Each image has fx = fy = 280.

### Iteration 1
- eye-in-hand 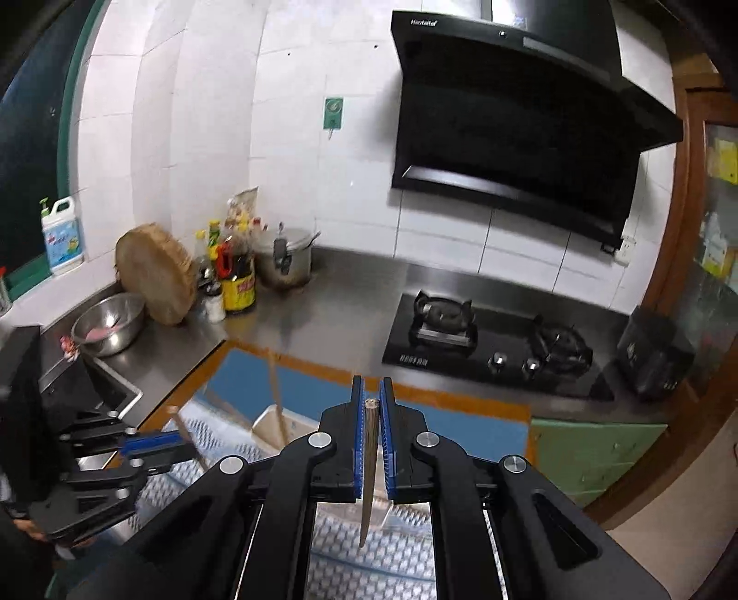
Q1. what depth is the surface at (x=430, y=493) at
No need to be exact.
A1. 7 centimeters

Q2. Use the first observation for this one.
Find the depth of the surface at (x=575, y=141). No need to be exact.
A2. 61 centimeters

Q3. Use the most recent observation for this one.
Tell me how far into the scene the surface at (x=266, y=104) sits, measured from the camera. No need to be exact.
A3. 86 centimeters


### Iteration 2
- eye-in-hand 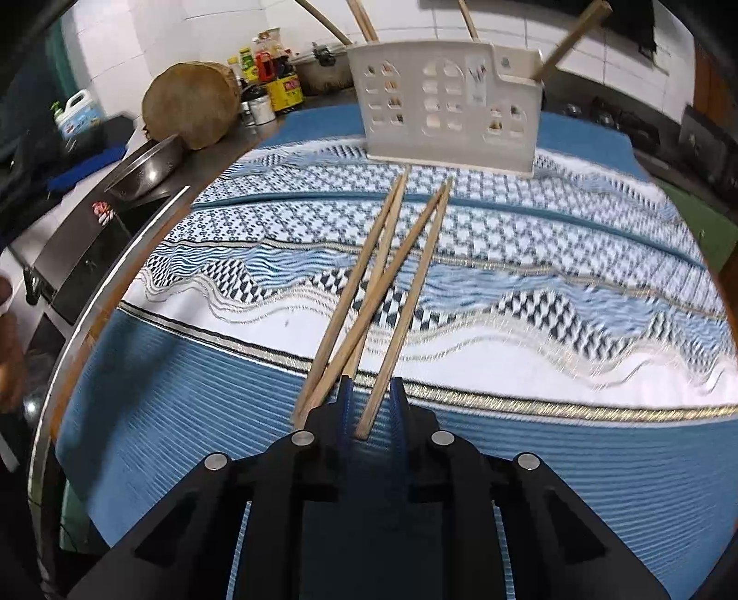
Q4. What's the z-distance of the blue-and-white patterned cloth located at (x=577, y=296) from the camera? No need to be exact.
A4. 16 centimeters

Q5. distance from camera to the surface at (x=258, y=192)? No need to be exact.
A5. 29 centimeters


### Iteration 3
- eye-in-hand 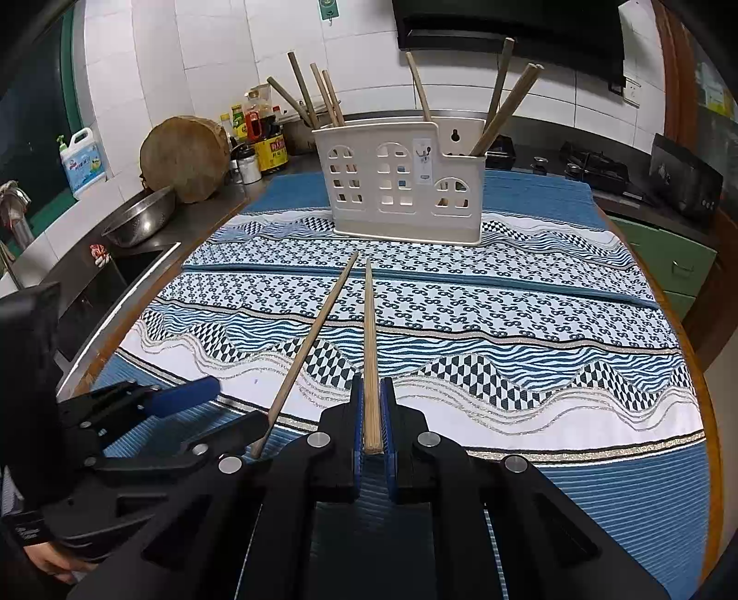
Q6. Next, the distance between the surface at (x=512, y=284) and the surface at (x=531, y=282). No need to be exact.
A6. 2 centimeters

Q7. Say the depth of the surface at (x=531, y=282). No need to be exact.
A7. 25 centimeters

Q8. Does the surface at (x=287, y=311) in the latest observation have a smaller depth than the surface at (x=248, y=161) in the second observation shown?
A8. yes

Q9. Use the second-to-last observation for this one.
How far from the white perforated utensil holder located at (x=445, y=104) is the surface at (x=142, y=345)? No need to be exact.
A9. 36 centimeters

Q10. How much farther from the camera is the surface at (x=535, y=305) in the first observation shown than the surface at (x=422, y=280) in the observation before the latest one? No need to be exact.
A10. 79 centimeters

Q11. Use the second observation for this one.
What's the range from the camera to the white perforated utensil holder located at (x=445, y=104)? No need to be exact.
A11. 21 centimeters

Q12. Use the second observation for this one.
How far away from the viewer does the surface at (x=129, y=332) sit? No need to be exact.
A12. 21 centimeters

